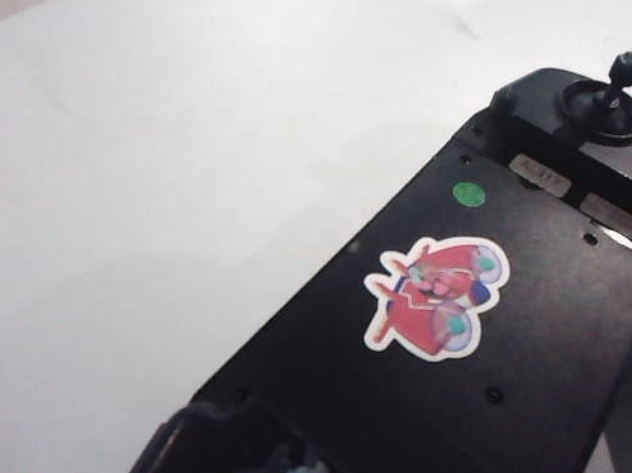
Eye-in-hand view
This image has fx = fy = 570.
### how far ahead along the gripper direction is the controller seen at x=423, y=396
4.0 cm

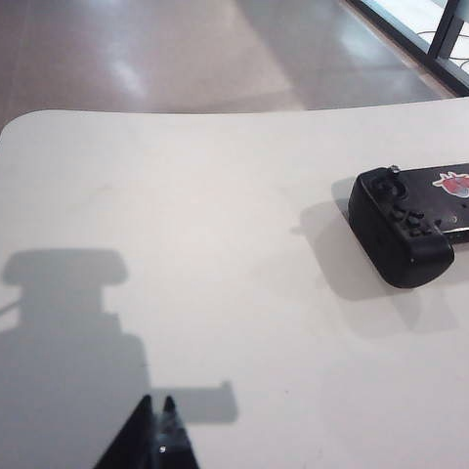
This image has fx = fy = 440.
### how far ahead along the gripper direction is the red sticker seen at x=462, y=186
30.2 cm

